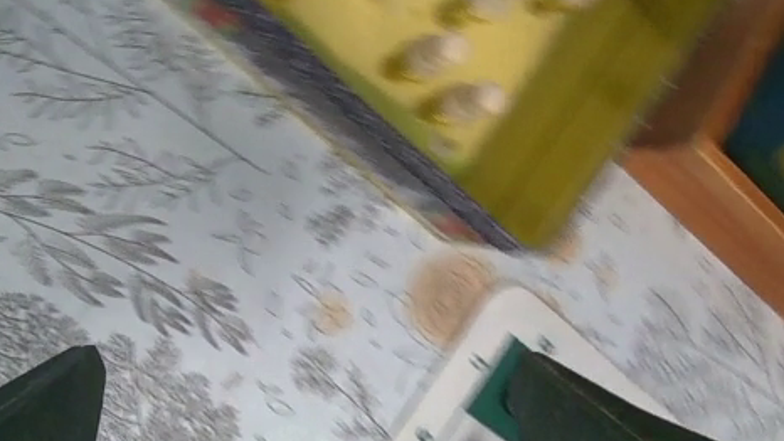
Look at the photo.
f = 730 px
How far in front of the tool tip does the board at (456, 426) sit along the tool axis, ignoring sideways offset? 2.4 inches
Tell me if the tool tip is pointed at the board at (456, 426) with no more than 2 inches of miss. Yes or no? no
